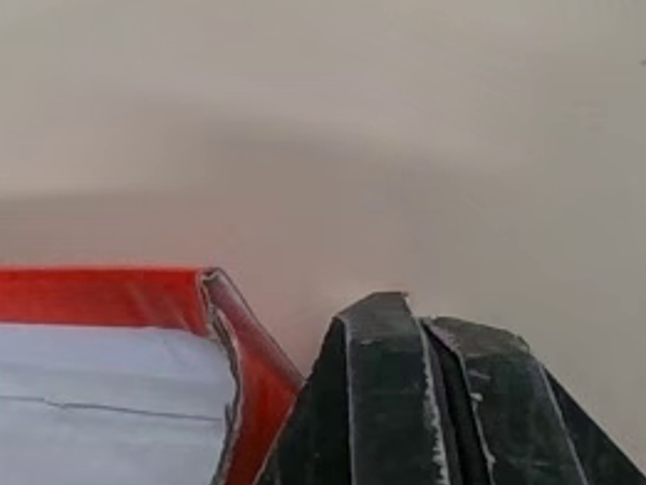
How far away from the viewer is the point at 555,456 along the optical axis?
0.225 feet

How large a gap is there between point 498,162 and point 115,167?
4.9cm

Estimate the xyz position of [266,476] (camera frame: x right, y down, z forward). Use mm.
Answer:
(-4, 17, 71)

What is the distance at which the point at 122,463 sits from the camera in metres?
0.12

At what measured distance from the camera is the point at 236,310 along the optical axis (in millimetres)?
107

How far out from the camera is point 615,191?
11.2cm

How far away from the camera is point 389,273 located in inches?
4.52

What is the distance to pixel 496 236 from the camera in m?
0.11

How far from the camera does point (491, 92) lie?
11.7 centimetres

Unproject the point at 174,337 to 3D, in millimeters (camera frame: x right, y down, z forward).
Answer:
(-17, 11, 109)

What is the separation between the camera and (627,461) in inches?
2.76

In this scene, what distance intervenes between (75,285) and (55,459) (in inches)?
1.11

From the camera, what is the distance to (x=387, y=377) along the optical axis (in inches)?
2.94

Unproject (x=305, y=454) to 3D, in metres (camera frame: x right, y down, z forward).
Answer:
(-0.001, 0.016, 0.071)
